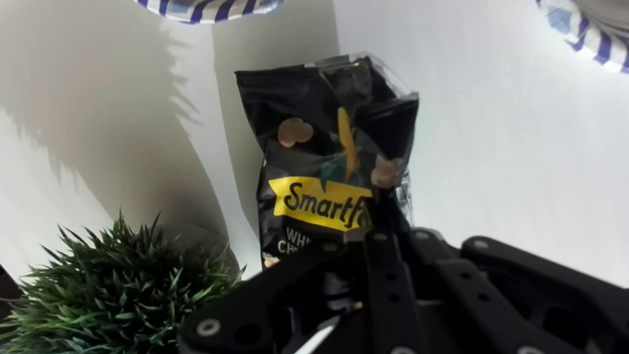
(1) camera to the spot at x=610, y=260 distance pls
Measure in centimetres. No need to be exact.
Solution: 25 cm
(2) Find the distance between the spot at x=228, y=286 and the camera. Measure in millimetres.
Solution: 197 mm
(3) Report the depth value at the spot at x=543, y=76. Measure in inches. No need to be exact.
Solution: 8 in
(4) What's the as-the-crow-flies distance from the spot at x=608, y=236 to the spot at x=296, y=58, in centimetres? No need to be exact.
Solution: 24 cm
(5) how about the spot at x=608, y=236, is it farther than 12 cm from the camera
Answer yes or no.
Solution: Yes
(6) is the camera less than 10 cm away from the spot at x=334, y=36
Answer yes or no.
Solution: No
